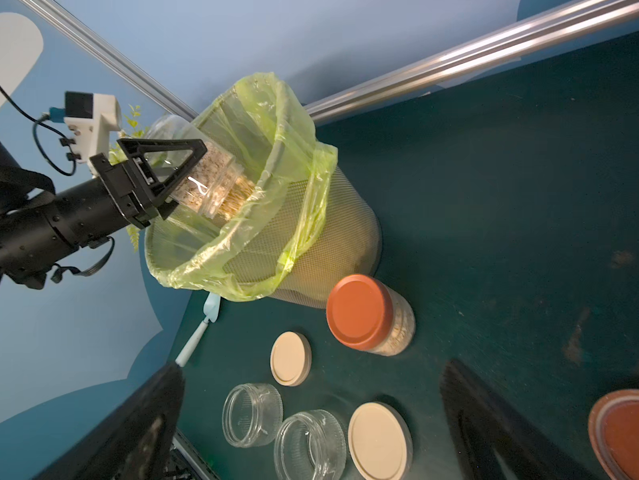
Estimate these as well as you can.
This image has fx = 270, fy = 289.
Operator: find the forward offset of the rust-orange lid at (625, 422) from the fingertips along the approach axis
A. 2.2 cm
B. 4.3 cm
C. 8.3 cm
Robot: C
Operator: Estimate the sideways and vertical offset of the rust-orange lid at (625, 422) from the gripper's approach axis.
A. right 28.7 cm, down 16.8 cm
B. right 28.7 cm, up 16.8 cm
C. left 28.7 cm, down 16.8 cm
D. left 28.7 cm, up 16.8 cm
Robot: A
